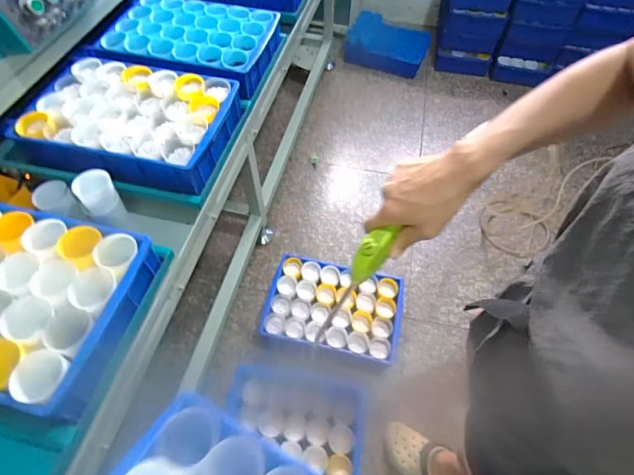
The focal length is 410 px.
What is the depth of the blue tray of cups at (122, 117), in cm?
89.9
